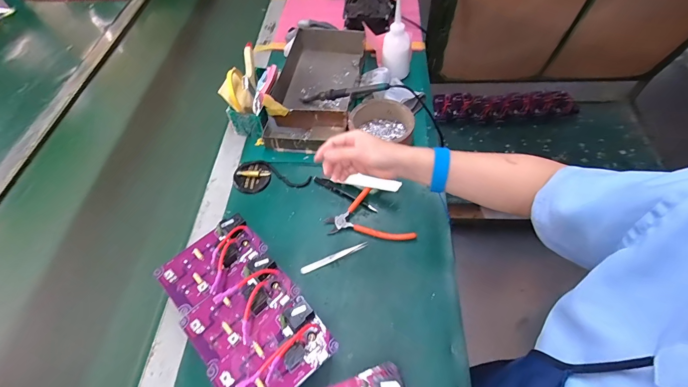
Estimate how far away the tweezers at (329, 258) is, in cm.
54.2
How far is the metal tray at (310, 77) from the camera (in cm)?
72.9
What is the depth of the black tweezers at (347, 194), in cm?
60.7
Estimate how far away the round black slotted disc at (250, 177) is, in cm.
63.5
